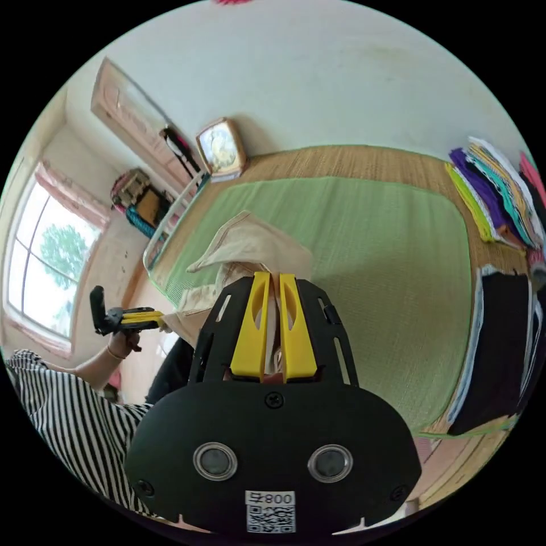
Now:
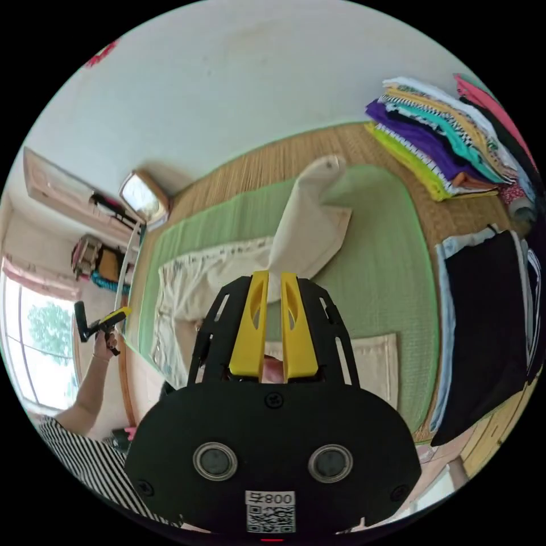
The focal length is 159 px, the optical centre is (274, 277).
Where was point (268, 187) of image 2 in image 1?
[360, 181]
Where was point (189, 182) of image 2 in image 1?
[274, 150]
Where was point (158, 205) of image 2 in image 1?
[235, 159]
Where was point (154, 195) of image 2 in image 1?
[235, 149]
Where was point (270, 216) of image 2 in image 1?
[360, 203]
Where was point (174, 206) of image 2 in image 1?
[250, 167]
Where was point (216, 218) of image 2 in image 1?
[303, 188]
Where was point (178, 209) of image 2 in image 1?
[255, 171]
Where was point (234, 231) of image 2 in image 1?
[323, 204]
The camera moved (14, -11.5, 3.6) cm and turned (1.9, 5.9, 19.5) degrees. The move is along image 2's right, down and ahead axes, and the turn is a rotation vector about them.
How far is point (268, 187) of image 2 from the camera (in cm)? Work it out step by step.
Match in image 1: (360, 181)
Lens distortion: too large to triangulate
Depth by eye: about 43.6 cm
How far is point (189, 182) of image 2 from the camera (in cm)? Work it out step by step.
Match in image 1: (274, 150)
Lens distortion: too large to triangulate
Depth by eye: about 69.3 cm
